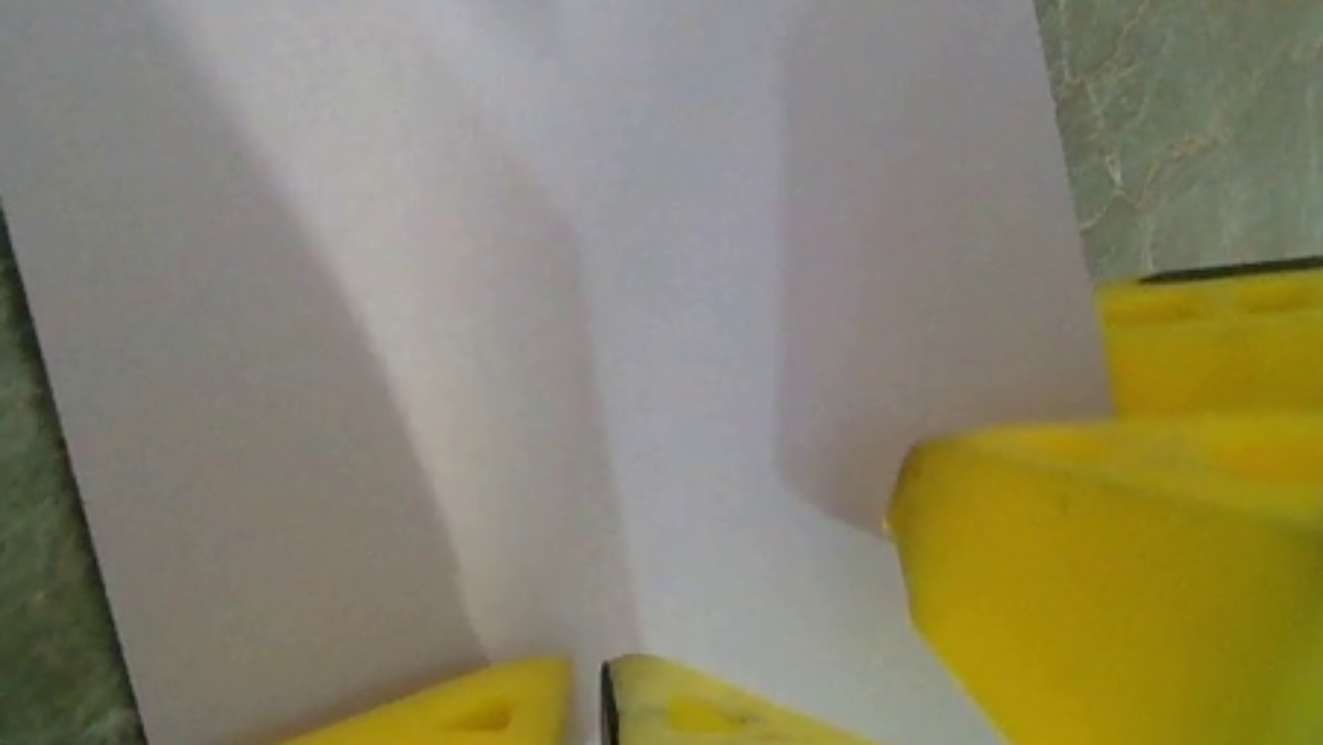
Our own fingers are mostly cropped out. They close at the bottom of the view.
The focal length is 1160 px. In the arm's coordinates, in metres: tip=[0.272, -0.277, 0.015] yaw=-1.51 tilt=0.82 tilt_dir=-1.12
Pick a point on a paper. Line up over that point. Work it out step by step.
Paper: at (494, 7)
Going straight down, the gripper lands at: (555, 712)
Offset right in the picture ≈ -0.004 m
Offset up in the picture ≈ 0.056 m
Picture right, in the arm's axes = (cos(yaw), sin(yaw)) = (cos(-1.51), sin(-1.51)) = (0.061, -0.998)
Picture up, in the arm's axes = (-sin(yaw), cos(yaw)) = (0.998, 0.061)
Move = offset right × picture right + offset up × picture up = -0.004 × (0.061, -0.998) + 0.056 × (0.998, 0.061) = (0.056, 0.007) m
Goal = tip + move = (0.272, -0.277) + (0.056, 0.007) = (0.328, -0.270) m
Distance to move = √(0.056² + 0.007²) = 0.056 m
Lined up to begin with (within 0.02 m)? 0.056 ≥ 0.02, so no
